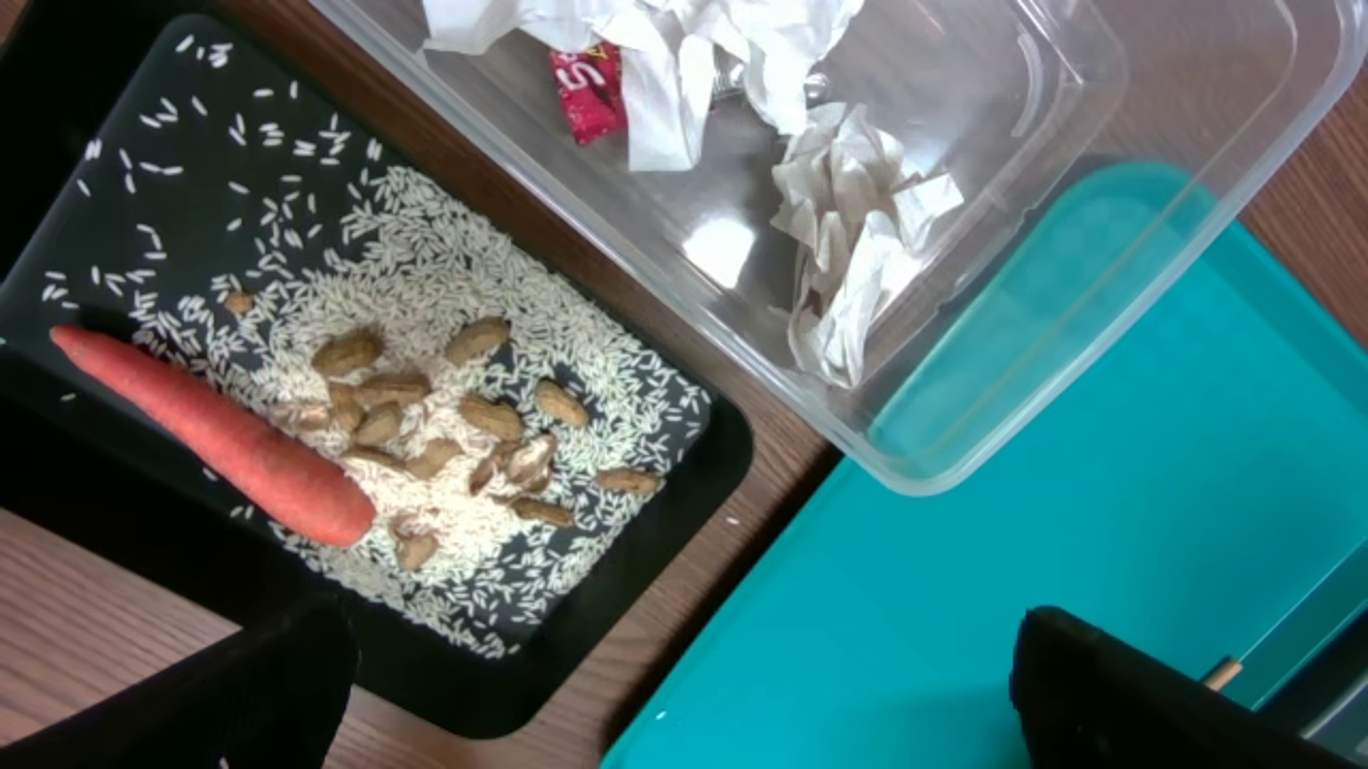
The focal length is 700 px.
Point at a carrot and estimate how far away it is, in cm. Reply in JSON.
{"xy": [291, 481], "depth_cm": 26.9}
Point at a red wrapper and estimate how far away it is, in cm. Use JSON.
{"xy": [586, 71], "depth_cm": 22.5}
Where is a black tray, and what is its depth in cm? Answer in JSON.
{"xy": [144, 515], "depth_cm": 27.2}
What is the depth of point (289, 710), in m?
0.081
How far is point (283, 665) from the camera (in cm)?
7.9
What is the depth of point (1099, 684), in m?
0.076
